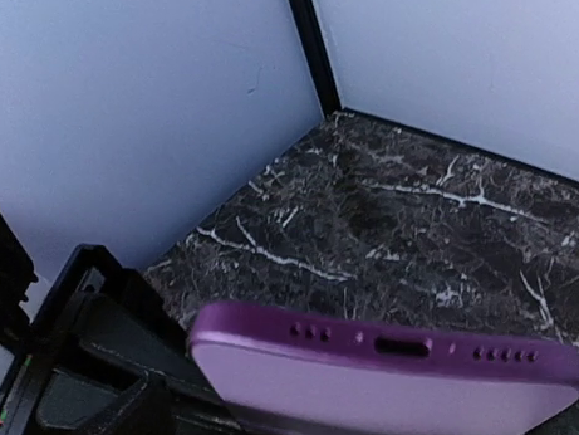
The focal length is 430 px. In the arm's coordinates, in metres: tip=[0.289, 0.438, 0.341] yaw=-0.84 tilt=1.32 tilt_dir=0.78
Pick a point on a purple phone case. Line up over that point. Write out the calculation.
Purple phone case: pixel (364, 399)
Spot straight below the gripper: (350, 404)
Error right in the image ≈ 0.008 m
Error up in the image ≈ -0.008 m
Image right, in the arm's axes = (cos(yaw), sin(yaw)) = (cos(-0.84), sin(-0.84)) = (0.667, -0.745)
Image up, in the arm's axes = (-sin(yaw), cos(yaw)) = (0.745, 0.667)
Move = error right × image right + error up × image up = 0.008 × (0.667, -0.745) + (-0.008) × (0.745, 0.667) = (-0.001, -0.011) m
New position = tip + move = (0.289, 0.438) + (-0.001, -0.011) = (0.288, 0.427) m
Length of the move = √((-0.001)² + (-0.011)²) = 0.011 m
Lined up to begin with (within 0.02 m)? 0.011 < 0.02, so yes
